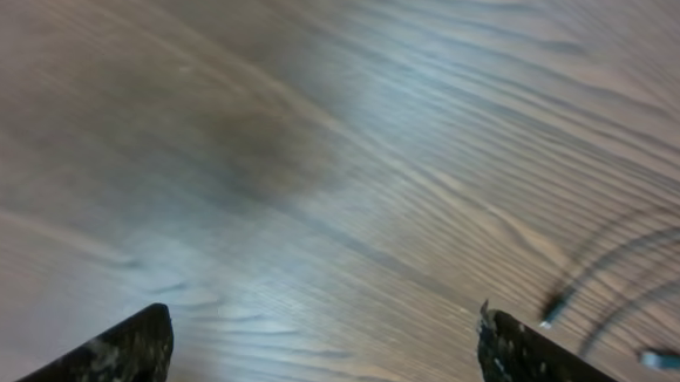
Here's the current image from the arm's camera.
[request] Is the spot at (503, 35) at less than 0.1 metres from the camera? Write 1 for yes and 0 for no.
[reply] 0
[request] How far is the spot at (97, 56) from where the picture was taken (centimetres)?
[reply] 22.9 centimetres
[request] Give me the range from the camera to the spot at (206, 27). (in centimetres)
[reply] 23.0 centimetres
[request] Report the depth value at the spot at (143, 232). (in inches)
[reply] 10.5 inches
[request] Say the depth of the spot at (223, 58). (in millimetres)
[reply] 237 millimetres
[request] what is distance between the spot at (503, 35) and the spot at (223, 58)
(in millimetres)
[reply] 181 millimetres
